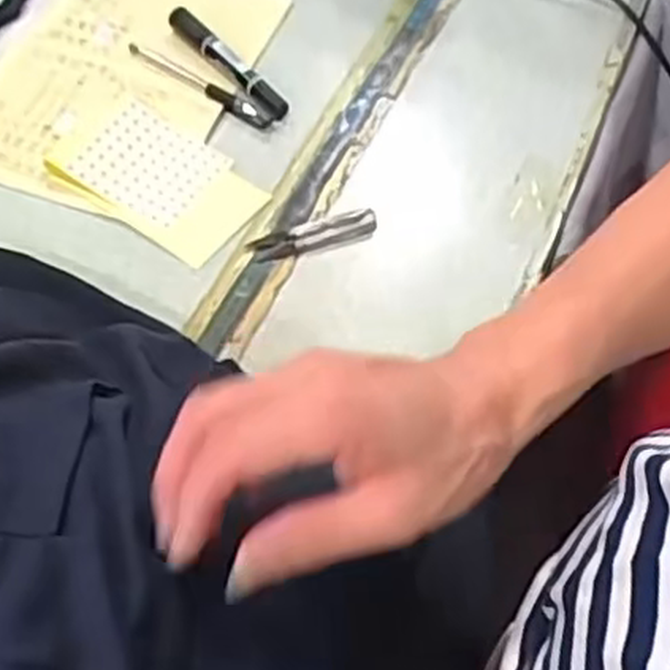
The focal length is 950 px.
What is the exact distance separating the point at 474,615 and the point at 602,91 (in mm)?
469

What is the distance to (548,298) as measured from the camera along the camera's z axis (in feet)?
1.275

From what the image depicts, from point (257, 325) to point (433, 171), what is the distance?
19.7cm

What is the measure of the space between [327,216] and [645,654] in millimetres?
481

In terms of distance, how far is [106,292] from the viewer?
66.3cm

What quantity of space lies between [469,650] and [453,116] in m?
0.439

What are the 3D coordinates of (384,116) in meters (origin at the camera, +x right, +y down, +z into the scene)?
(0.040, -0.180, 0.795)

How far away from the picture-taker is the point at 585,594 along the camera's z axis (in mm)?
341

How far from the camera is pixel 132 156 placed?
73.7 cm

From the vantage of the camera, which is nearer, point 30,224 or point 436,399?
point 436,399

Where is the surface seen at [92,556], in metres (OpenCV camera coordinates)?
(-0.096, 0.088, 0.373)

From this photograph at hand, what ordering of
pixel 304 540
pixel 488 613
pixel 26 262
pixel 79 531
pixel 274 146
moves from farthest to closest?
pixel 274 146
pixel 26 262
pixel 488 613
pixel 79 531
pixel 304 540

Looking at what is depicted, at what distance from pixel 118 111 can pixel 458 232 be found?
0.282 meters

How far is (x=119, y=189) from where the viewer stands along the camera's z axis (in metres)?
0.722

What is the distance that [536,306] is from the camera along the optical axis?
38.9 centimetres

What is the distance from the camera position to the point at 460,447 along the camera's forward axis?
349 millimetres

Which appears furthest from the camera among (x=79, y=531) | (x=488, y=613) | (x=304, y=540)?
(x=488, y=613)

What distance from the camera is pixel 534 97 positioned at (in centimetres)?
84.0

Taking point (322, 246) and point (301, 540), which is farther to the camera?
point (322, 246)

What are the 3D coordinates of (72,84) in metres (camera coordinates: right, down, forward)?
(-0.212, -0.201, 0.776)

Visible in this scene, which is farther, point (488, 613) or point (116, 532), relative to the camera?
point (488, 613)

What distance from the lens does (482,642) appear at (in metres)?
0.576
